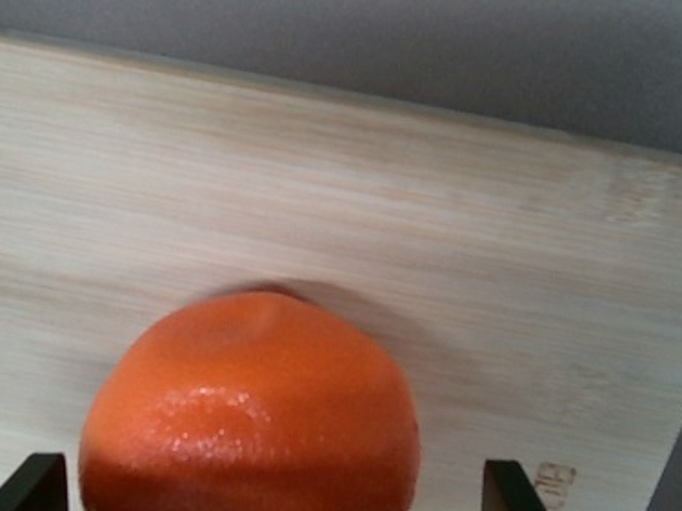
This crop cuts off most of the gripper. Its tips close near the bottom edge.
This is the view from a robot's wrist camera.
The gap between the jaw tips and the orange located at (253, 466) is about 1.5 in.
